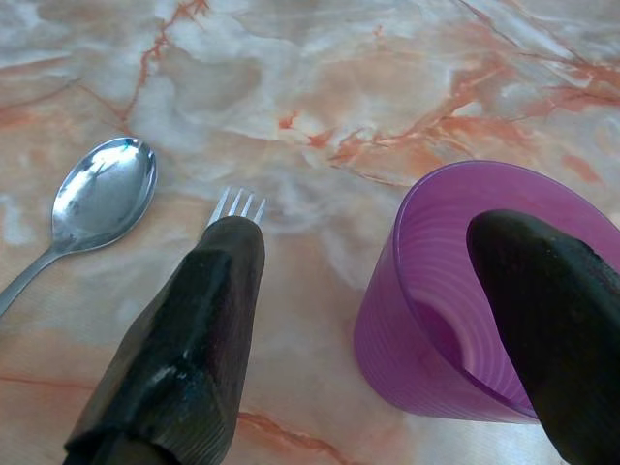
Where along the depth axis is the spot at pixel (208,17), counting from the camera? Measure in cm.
28.8 centimeters

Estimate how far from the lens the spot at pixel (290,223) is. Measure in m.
0.198 meters

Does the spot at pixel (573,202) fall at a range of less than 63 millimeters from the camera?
no

